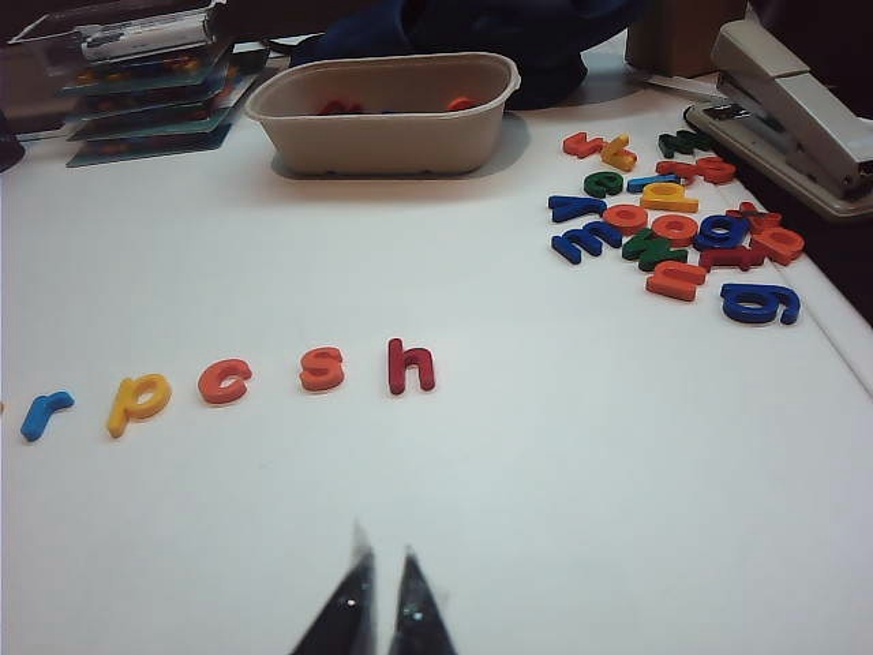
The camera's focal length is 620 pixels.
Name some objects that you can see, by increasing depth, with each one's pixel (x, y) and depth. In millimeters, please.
dark red letter h: [398, 359]; 284 mm
yellow letter p: [143, 397]; 291 mm
gray stapler: [776, 116]; 366 mm
dark blue cloth: [546, 38]; 455 mm
brown cardboard box: [673, 37]; 485 mm
beige plastic container: [427, 112]; 488 mm
clear plastic package: [66, 41]; 521 mm
brown cardboard box: [29, 100]; 661 mm

